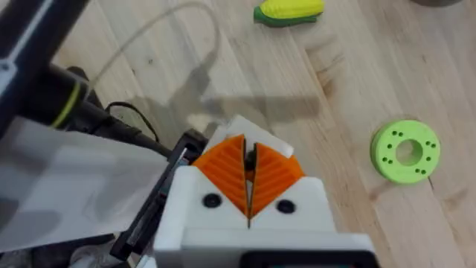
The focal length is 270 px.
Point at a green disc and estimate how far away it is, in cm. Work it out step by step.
Position in the image: (410, 170)
Edge pixels: (370, 151), (439, 151)
Size in the image = 439 − 370 = 69 px
True size ≈ 9.1 cm
Distance = focal length × true size / size in the image = 270 × 9.1 / 69 = 35.6 cm
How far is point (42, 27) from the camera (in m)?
0.085
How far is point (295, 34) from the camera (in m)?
0.373
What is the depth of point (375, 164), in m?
0.380
